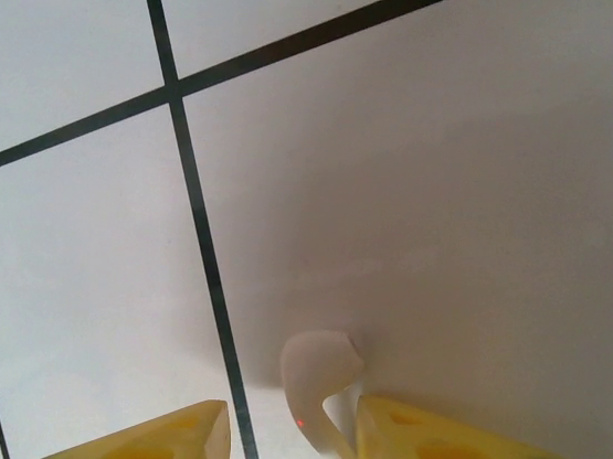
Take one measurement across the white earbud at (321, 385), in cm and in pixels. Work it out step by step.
True span ≈ 2.6 cm
Edges: (321, 331), (321, 455)
Span in the image = 455 - 331 = 124 px
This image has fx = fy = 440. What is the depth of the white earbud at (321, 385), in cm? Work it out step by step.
Distance from the camera = focal length * true span / span in the image = 440 * 2.6 / 124 = 9.2 cm
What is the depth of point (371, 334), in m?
0.090
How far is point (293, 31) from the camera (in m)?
0.087
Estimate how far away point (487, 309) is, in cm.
8.0
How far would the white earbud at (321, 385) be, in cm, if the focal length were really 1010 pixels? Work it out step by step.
Distance from the camera = focal length * true span / span in the image = 1010 * 2.6 / 124 = 21.2 cm
